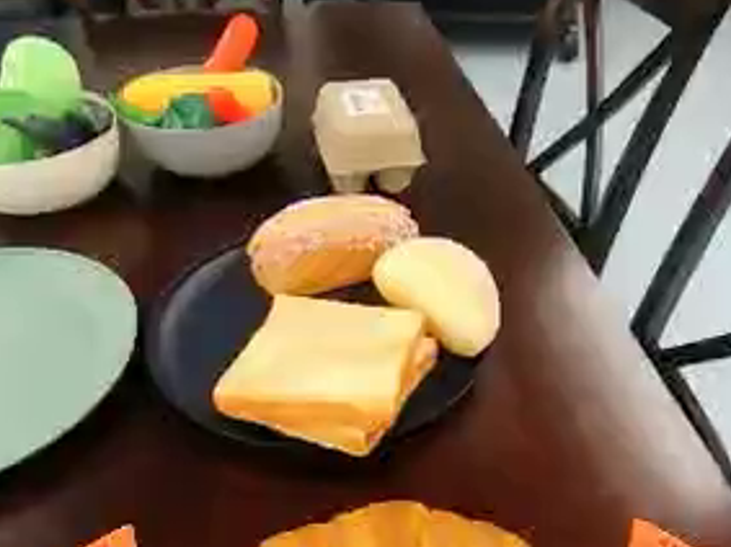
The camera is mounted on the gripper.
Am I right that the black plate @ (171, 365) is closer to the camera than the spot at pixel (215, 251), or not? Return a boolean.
True
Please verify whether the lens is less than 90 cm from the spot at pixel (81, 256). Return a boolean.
True
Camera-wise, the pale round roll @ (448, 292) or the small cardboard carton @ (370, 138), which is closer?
The pale round roll
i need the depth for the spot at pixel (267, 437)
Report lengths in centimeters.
About 37.8 cm
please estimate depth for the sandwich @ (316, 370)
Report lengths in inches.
About 14.8 in
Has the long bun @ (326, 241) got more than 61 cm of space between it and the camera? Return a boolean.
False
